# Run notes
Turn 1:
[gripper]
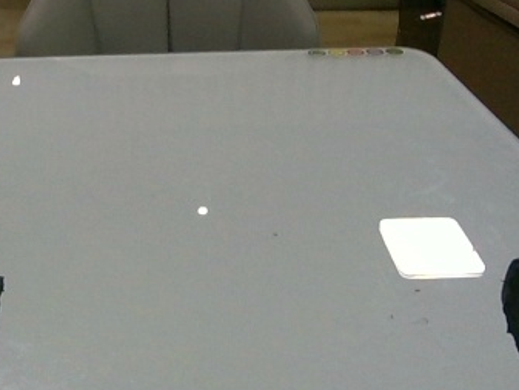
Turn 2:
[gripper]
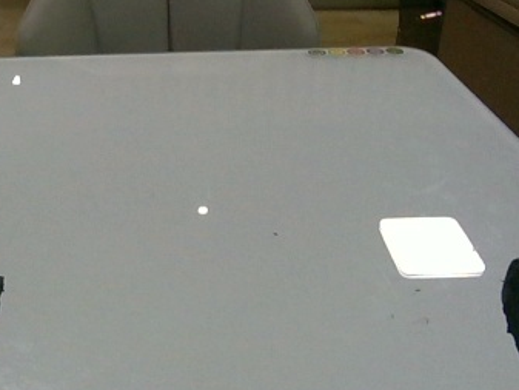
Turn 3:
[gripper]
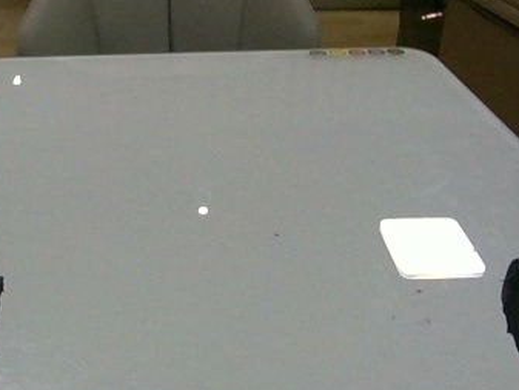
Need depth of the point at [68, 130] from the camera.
about 673 mm
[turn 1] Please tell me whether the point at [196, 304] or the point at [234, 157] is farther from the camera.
the point at [234, 157]
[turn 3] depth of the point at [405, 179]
about 630 mm
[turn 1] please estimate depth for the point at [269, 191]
about 595 mm
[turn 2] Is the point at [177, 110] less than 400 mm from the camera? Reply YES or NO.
NO
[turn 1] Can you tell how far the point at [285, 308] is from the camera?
about 470 mm
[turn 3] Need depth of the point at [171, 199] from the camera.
about 575 mm
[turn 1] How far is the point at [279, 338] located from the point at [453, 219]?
about 220 mm
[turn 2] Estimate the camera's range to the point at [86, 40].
about 916 mm
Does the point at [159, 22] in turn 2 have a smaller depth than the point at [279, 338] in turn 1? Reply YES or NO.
NO
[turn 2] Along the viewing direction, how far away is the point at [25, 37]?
about 850 mm
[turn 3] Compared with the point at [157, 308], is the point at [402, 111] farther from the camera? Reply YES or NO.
YES
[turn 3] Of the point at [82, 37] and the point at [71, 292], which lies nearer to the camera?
the point at [71, 292]
